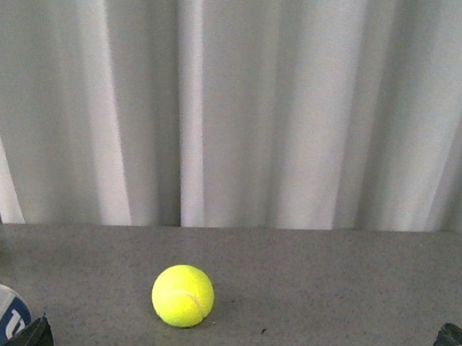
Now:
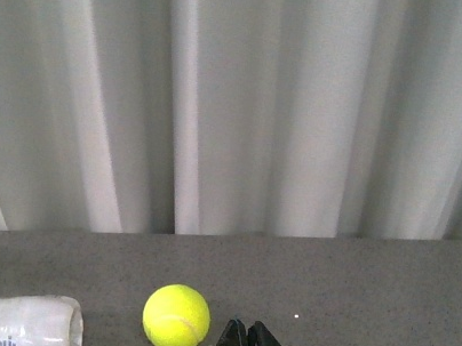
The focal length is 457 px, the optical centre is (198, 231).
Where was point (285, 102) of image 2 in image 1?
[283, 101]
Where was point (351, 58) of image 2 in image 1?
[343, 60]
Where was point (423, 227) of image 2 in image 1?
[415, 220]
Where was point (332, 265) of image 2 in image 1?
[328, 254]
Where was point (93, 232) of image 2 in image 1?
[104, 225]
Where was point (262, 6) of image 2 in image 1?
[260, 13]
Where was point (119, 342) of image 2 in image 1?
[130, 319]
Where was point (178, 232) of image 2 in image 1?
[184, 225]
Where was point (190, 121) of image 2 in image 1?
[195, 119]
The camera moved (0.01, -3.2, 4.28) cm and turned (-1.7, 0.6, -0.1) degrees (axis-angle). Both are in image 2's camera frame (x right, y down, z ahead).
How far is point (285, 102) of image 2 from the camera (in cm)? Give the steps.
In image 1: (283, 101)
Lens distortion: small
Corrected for the turn = (283, 101) rotated by (1.7, -0.6, 0.1) degrees = (279, 87)
Shift in y = 87 − 102 = -15 px
Pixels from centre = 87 − 231 = -144 px
Depth = (focal length × move down − pixels from centre × move ahead) ÷ shift = (457 × (-3.2) − (-144) × 4.28) ÷ (-15) = (-1462.4 − (-616.32)) ÷ (-15) = -846.08 ÷ (-15) = 56.4 cm
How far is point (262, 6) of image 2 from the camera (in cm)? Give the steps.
In image 1: (260, 13)
Lens distortion: small
Corrected for the turn = (260, 13) rotated by (1.7, -0.6, 0.1) degrees = (256, -3)
Shift in y = -3 − 6 = -9 px, too small to triangulate
Depth ≈ 50.3 cm
